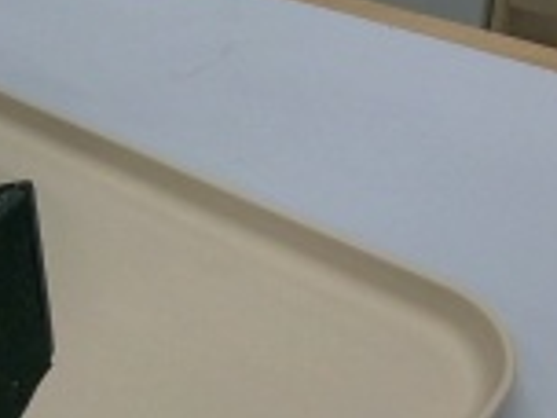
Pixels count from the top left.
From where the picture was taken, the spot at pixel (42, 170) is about 12.5 inches away.
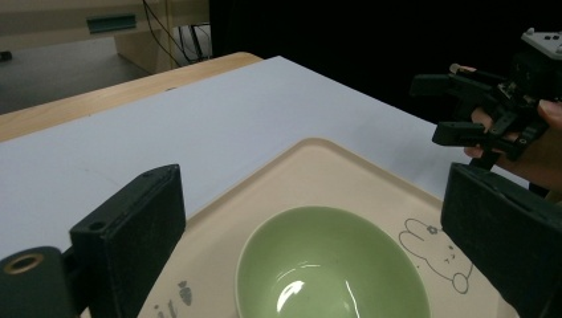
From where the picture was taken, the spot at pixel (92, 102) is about 16.5 inches away.
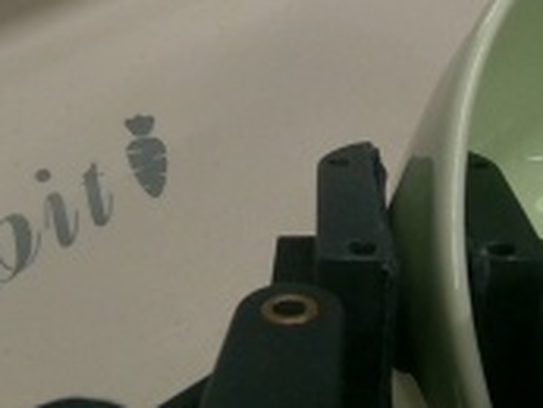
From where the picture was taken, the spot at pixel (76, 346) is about 5.2 inches away.
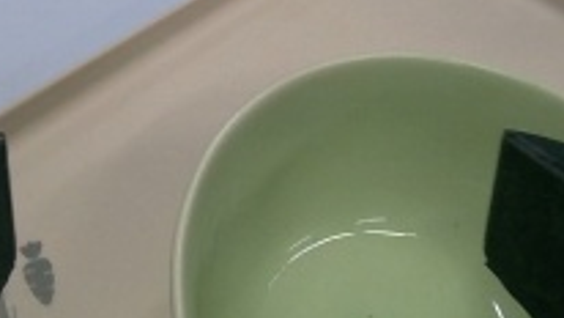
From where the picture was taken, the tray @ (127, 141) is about 7.8 inches away.
